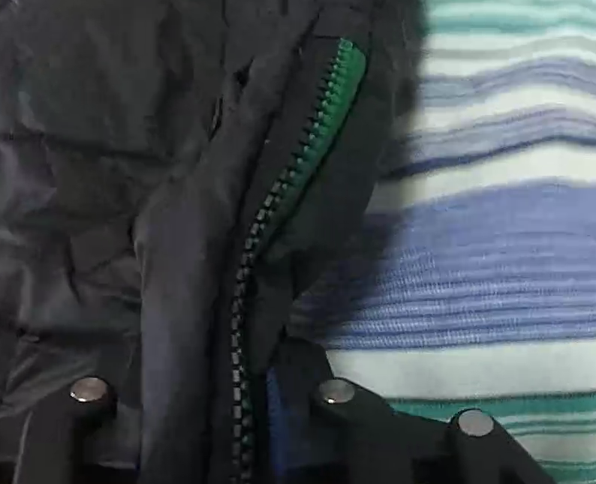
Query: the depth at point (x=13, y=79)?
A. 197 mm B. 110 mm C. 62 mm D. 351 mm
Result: A. 197 mm
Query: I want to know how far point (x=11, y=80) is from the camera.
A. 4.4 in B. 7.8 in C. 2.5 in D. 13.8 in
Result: B. 7.8 in
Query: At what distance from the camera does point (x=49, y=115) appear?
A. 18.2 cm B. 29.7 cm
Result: A. 18.2 cm
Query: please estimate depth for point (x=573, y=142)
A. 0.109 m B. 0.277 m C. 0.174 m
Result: C. 0.174 m
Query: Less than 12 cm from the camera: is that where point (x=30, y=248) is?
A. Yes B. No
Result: B. No
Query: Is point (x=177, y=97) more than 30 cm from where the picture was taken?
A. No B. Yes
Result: A. No
